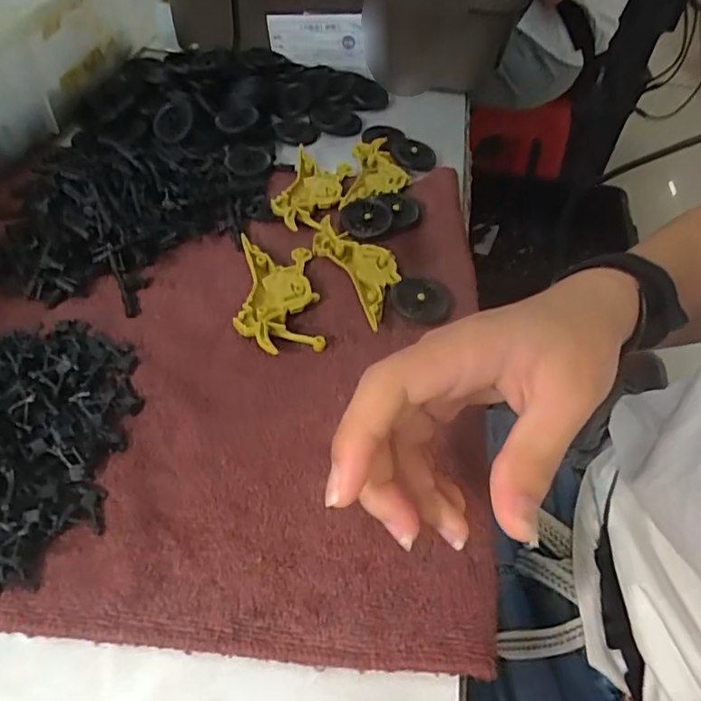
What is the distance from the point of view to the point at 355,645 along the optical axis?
9.12 inches

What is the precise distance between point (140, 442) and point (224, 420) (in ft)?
0.143

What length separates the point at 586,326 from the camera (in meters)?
0.227

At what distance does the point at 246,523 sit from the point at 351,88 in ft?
1.376

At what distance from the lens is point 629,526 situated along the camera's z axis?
0.314 meters

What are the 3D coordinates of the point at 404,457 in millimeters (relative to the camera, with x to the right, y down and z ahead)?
(22, 43, 225)

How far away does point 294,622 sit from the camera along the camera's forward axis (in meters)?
0.236

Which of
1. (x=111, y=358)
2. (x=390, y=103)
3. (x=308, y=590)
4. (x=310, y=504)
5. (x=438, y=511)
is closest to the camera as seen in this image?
(x=438, y=511)

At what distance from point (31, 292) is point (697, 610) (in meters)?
0.414

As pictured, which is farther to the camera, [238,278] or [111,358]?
[238,278]

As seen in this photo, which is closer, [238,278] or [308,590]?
[308,590]

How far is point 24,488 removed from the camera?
255 millimetres

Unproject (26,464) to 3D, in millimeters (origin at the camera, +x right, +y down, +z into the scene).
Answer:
(-153, 54, 264)

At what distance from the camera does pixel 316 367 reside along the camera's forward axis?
0.324 metres

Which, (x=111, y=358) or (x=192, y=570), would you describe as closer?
(x=192, y=570)

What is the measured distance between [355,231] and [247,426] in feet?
0.551

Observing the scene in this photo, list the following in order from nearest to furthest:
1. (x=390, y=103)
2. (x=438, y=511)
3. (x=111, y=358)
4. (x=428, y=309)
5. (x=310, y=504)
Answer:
(x=438, y=511)
(x=310, y=504)
(x=111, y=358)
(x=428, y=309)
(x=390, y=103)

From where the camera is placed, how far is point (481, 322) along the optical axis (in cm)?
21.1

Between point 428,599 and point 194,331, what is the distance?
0.199m

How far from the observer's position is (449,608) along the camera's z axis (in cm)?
24.1

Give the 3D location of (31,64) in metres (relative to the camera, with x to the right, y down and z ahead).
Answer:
(-0.243, -0.218, 0.419)

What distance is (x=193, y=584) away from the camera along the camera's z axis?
0.800ft

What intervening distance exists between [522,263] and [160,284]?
0.896 metres
